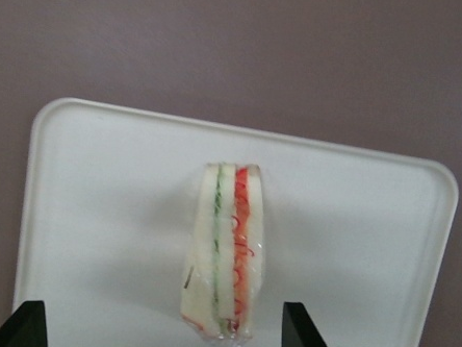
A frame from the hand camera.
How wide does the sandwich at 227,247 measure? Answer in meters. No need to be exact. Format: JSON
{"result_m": 0.06}

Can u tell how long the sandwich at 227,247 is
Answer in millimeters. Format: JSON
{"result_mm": 147}

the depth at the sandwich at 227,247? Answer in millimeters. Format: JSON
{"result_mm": 326}

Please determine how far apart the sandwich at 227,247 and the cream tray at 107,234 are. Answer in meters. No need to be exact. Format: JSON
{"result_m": 0.11}

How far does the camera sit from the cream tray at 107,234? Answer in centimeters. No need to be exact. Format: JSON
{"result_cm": 37}

